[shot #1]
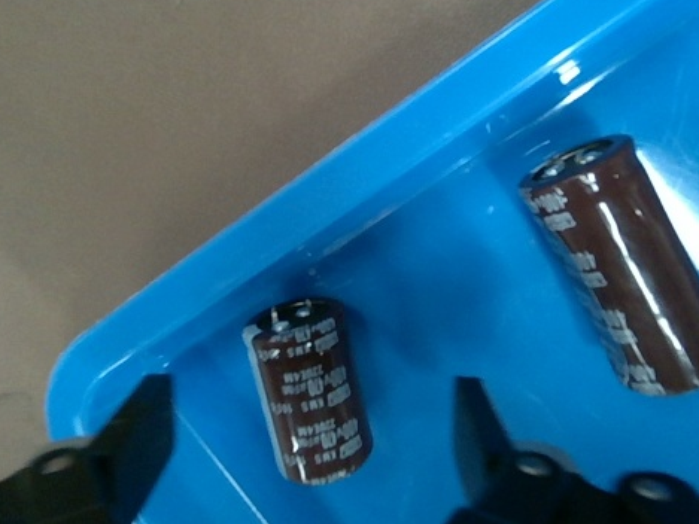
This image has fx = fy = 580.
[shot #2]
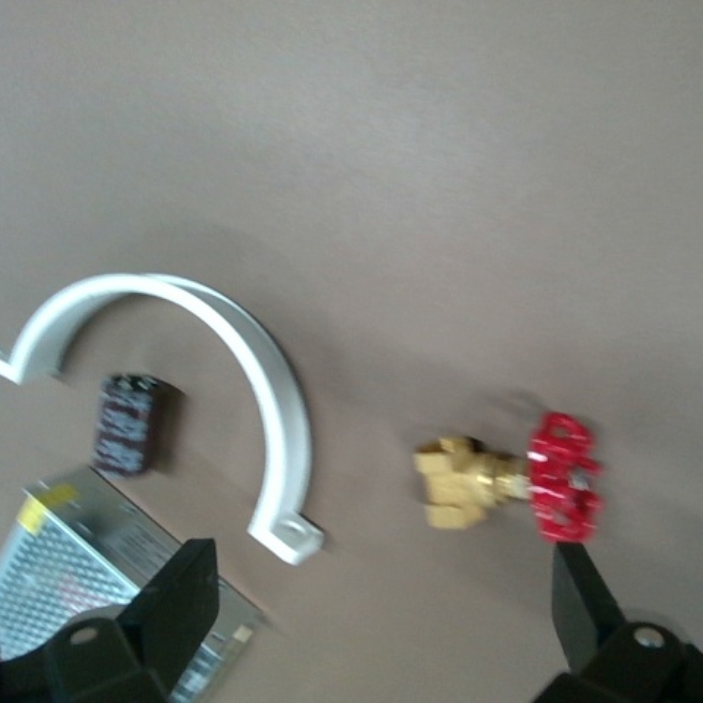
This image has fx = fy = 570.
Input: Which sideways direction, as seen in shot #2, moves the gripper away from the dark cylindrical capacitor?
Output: right
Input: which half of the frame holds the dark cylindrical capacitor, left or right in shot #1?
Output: right
